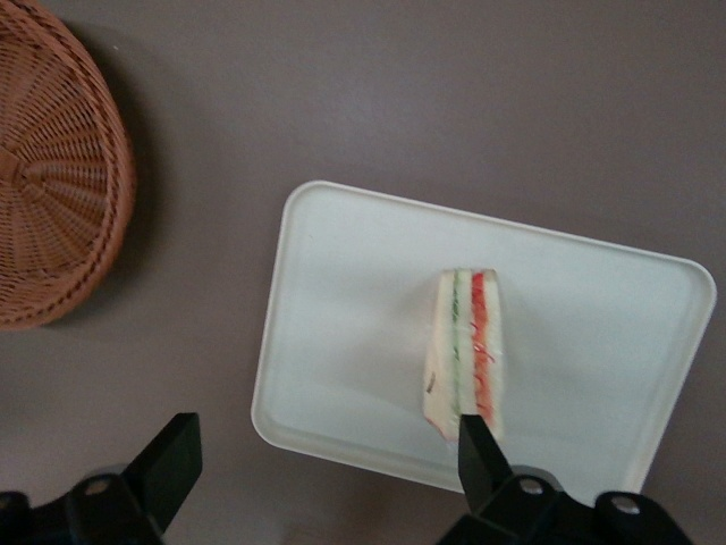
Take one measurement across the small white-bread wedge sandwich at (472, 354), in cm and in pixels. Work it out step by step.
Physical size ≈ 7.0 cm
Opposite edges: (426, 354), (503, 355)
Size in the image = √((503 - 426)² + (355 - 354)²) = 77 px
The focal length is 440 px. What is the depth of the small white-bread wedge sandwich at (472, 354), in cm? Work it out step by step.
Distance from the camera = focal length × physical size / size in the image = 440 × 7.0 / 77 = 40.0 cm
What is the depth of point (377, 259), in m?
0.404
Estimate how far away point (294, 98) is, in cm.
38.6
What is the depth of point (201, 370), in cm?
44.7
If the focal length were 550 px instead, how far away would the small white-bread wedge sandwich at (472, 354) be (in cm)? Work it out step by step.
Distance from the camera = focal length × physical size / size in the image = 550 × 7.0 / 77 = 50.0 cm
